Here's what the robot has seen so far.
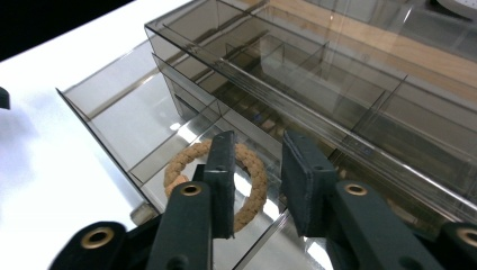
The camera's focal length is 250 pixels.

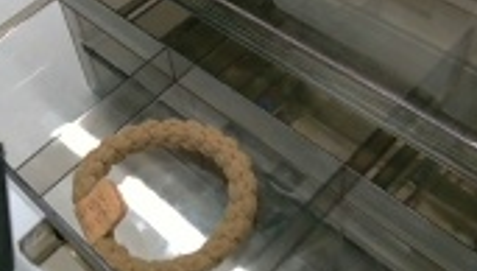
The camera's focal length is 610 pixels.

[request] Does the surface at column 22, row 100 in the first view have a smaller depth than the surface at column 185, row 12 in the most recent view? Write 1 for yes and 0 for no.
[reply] 0
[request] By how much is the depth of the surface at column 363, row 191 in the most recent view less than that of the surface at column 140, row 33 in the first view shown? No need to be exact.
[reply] 0.20 m
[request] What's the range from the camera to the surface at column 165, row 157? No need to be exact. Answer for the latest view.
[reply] 0.19 m
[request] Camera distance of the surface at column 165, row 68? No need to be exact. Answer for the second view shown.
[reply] 0.21 m
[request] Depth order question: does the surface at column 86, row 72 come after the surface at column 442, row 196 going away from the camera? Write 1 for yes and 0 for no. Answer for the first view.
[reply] 1
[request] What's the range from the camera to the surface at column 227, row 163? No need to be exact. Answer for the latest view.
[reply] 0.18 m
